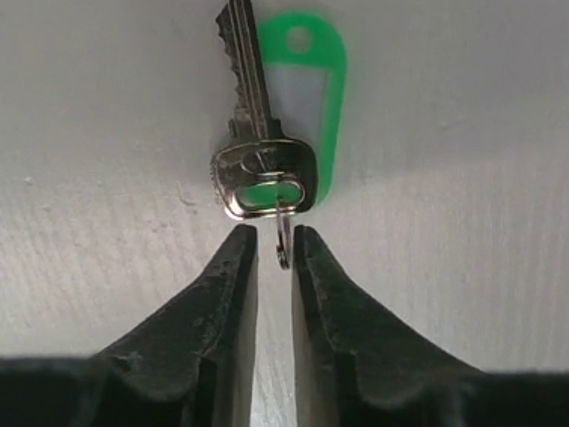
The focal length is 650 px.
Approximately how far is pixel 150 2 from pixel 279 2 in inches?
1.10

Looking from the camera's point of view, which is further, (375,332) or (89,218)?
(89,218)

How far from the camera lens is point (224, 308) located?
0.096m

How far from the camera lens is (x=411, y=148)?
15.6 cm

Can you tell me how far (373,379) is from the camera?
70 mm

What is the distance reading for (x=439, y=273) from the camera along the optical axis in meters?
0.174

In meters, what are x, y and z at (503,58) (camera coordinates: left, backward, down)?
(-0.050, -0.146, -0.035)

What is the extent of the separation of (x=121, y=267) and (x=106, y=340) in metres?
0.024

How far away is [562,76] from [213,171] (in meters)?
0.084

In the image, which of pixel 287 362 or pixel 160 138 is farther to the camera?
pixel 287 362

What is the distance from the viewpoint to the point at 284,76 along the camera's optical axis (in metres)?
0.144

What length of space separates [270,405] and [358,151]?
0.274 feet

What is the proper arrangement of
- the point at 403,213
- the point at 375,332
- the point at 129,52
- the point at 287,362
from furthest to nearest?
the point at 287,362 > the point at 403,213 > the point at 129,52 > the point at 375,332

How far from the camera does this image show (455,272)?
0.174 metres

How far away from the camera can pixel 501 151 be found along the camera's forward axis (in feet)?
0.515

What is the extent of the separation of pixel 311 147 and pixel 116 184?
0.048m

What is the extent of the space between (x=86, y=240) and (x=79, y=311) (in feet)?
0.074

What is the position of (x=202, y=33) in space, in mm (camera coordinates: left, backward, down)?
(18, -140, -39)

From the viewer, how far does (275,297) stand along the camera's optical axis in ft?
0.575

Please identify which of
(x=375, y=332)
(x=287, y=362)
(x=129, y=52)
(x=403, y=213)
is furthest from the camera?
(x=287, y=362)

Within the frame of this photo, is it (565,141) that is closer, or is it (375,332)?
(375,332)

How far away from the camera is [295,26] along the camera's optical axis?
13.9 centimetres

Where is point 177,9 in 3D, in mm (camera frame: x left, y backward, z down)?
(23, -137, -44)
